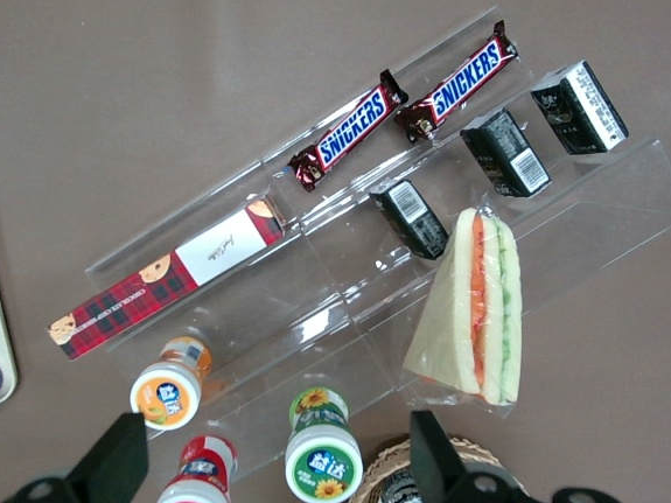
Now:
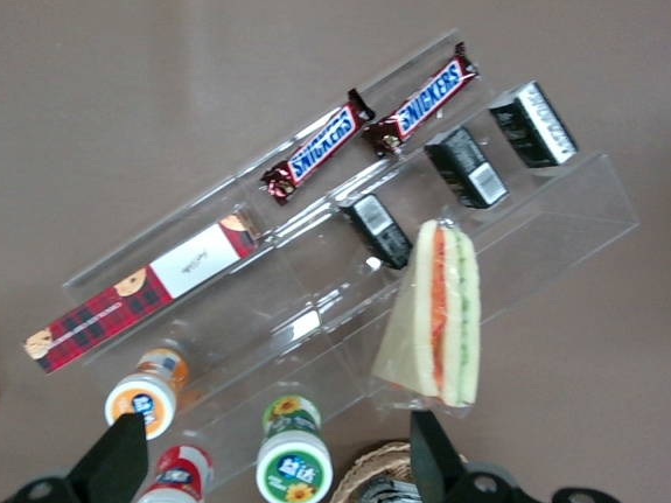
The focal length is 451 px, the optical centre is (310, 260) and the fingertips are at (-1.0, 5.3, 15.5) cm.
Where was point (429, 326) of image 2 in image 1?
[469, 319]
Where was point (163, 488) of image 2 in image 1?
[189, 479]
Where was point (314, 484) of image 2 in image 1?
[344, 480]
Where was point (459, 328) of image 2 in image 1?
[500, 322]
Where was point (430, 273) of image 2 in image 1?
[469, 264]
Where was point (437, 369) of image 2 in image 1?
[477, 365]
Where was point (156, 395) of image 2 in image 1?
[181, 384]
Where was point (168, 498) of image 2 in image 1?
[194, 490]
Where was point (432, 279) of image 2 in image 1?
[471, 270]
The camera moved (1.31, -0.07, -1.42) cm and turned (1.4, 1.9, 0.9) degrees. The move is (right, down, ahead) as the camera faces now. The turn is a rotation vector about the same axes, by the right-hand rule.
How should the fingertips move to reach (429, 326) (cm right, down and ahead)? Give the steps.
Match in image 1: (469, 319)
Lens distortion: small
Corrected for the turn = (469, 319) rotated by (-1.4, -1.9, -0.9) degrees = (454, 327)
Shift in x = 454 - 429 = 25 px
Pixels from centre = 454 - 310 = 144 px
Depth = (focal length * move right - pixels from centre * move ahead) / shift = (451 * 1.31 - 144 * (-1.42)) / 25 = (590.81 - (-204.48)) / 25 = 795.29 / 25 = 31.8 cm
Right of the camera = (x - centre x) * depth / focal length = (429 - 310) * 31.8 / 451 = 8.4 cm
Down from the camera = (y - centre y) * depth / focal length = (326 - 260) * 31.8 / 451 = 4.7 cm
Offset = (right, down, depth) - fingertips = (8.4, 4.7, 31.8) - (-1.0, 5.3, 15.5) = (9.4, -0.6, 16.3) cm
Would closing now pinch that exact spot? no
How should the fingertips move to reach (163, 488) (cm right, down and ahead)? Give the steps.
Match in image 1: (189, 479)
Lens distortion: small
Corrected for the turn = (189, 479) rotated by (-1.4, -1.9, -0.9) degrees = (175, 497)
Shift in x = 175 - 163 = 12 px
Pixels from centre = 175 - 310 = -135 px
Depth = (focal length * move right - pixels from centre * move ahead) / shift = (451 * 1.31 - (-135) * (-1.42)) / 12 = (590.81 - 191.7) / 12 = 399.11 / 12 = 33.3 cm
Right of the camera = (x - centre x) * depth / focal length = (163 - 310) * 33.3 / 451 = -10.9 cm
Down from the camera = (y - centre y) * depth / focal length = (488 - 260) * 33.3 / 451 = 16.8 cm
Offset = (right, down, depth) - fingertips = (-10.9, 16.8, 33.3) - (-1.0, 5.3, 15.5) = (-9.9, 11.5, 17.8) cm
Would closing now pinch that exact spot? no
